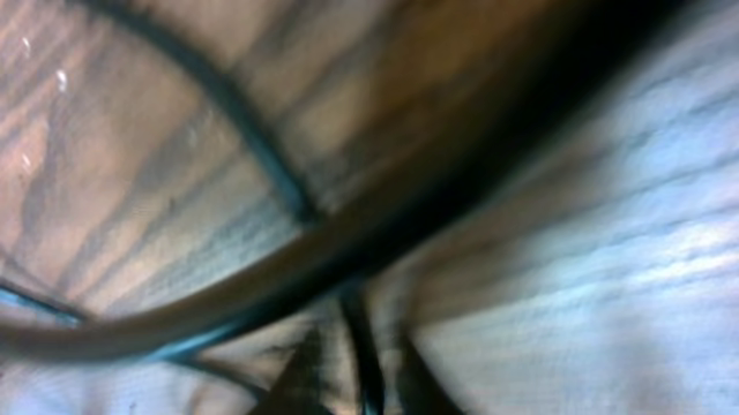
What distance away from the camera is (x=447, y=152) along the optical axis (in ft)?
0.204

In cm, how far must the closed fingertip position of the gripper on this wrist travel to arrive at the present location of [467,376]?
3.0

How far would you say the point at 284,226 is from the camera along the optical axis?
0.269 feet

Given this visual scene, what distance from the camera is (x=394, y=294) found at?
3.42 inches

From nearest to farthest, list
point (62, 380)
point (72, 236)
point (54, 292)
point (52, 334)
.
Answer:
point (72, 236), point (54, 292), point (52, 334), point (62, 380)

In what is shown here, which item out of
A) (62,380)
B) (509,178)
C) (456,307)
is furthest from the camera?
(62,380)

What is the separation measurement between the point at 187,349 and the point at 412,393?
0.327 feet

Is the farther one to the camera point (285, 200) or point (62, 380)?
point (62, 380)

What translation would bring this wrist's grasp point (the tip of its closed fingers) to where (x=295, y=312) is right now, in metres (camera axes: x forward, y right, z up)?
(0.005, -0.019, 0.006)

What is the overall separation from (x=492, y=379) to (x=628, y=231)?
0.056 metres

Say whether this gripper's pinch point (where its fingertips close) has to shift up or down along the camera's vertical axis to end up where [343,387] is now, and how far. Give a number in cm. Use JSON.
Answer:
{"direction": "down", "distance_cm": 2.3}

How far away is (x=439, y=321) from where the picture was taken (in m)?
0.089

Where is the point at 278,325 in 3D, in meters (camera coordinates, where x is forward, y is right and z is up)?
(0.106, -0.025, -0.034)

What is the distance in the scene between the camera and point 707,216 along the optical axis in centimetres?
5.8

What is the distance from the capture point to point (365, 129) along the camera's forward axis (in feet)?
0.208

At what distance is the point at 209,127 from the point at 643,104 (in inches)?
2.78

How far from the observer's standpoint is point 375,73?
57mm

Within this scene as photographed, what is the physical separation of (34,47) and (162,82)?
0.085ft

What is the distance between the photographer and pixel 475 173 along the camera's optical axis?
0.063 m

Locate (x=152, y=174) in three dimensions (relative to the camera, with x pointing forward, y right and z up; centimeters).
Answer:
(8.2, -4.7, 0.7)

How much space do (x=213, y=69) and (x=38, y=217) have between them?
0.080m

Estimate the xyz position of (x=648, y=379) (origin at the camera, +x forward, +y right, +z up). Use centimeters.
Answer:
(8.4, 6.4, -3.9)

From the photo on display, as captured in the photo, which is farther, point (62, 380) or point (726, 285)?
point (62, 380)

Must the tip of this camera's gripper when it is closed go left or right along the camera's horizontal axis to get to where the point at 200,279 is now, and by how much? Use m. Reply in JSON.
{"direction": "left", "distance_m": 0.045}

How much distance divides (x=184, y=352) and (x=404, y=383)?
10.0cm

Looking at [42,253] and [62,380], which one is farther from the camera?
[62,380]

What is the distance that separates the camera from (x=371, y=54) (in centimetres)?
5.6
